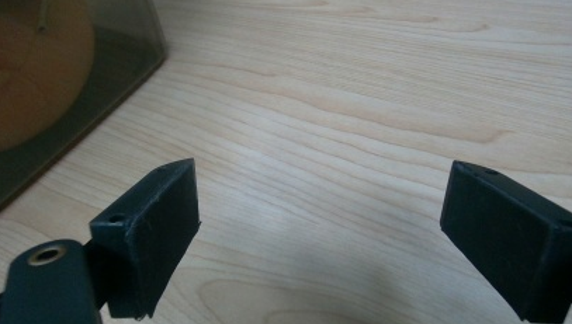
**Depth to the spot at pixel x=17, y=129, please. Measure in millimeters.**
Looks like 151 millimeters.

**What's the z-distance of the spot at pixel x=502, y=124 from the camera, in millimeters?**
Looks like 160 millimeters.

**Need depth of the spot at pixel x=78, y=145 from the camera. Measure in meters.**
Roughly 0.177 meters.

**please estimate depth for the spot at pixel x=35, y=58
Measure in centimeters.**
14.7 centimeters or so.

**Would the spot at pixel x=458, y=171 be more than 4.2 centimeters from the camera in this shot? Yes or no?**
yes

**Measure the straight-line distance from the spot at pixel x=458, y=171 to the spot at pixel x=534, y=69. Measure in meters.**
Roughly 0.150 meters.

